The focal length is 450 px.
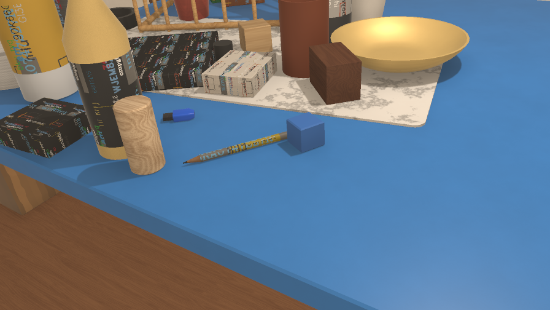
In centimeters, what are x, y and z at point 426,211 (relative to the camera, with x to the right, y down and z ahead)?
(12.4, 4.6, 36.6)

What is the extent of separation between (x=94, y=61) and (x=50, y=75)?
21.6 centimetres

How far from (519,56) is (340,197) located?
0.402 metres

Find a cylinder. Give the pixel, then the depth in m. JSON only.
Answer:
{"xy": [139, 134], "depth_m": 0.413}

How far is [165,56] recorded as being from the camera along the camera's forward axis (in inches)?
25.58

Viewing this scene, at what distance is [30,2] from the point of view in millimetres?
536

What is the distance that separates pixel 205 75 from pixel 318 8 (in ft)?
0.542

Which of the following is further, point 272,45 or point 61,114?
point 272,45

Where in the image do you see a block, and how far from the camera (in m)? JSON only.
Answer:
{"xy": [255, 35], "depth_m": 0.675}

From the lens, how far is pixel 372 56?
64.0 cm

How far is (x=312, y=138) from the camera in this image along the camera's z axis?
449 millimetres

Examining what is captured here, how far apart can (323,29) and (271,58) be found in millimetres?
79

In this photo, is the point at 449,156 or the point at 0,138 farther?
the point at 0,138

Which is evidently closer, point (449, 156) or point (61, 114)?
point (449, 156)

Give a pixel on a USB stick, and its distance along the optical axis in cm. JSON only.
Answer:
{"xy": [179, 115], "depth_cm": 52.2}

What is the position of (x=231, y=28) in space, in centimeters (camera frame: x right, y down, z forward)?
(-7.9, -22.9, 81.1)

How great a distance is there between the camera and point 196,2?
2.797 ft

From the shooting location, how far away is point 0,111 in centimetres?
58.8

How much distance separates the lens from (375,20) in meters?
0.685

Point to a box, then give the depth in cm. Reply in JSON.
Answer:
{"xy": [45, 127], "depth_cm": 47.8}

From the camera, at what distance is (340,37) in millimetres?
651
